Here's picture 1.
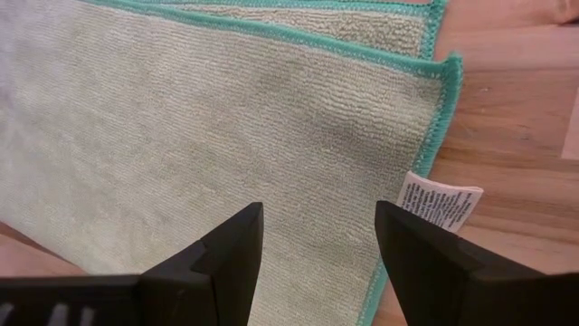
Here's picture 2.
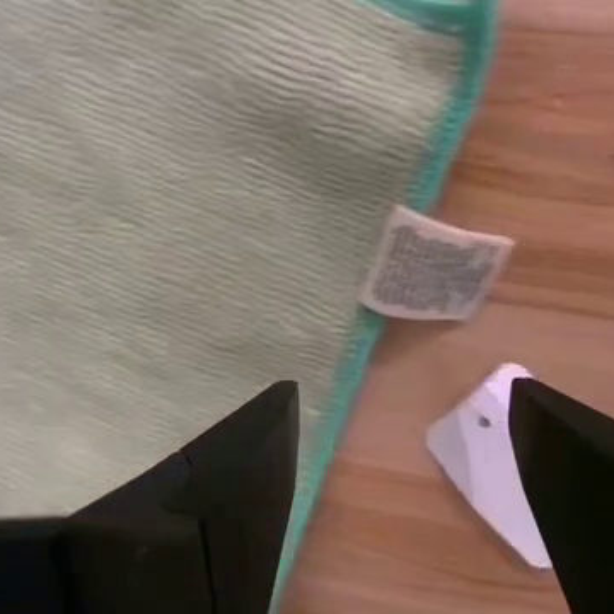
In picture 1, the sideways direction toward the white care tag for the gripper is right.
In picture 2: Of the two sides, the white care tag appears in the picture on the right.
